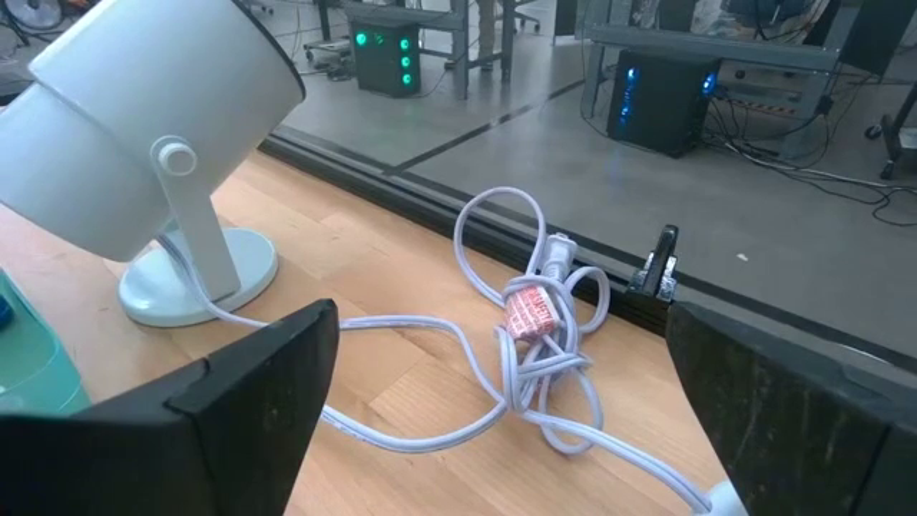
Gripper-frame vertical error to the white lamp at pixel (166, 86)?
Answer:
5.6 cm up
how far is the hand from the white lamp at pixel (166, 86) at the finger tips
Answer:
23.4 cm
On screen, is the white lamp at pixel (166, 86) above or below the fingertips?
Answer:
above
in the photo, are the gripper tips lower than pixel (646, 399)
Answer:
no
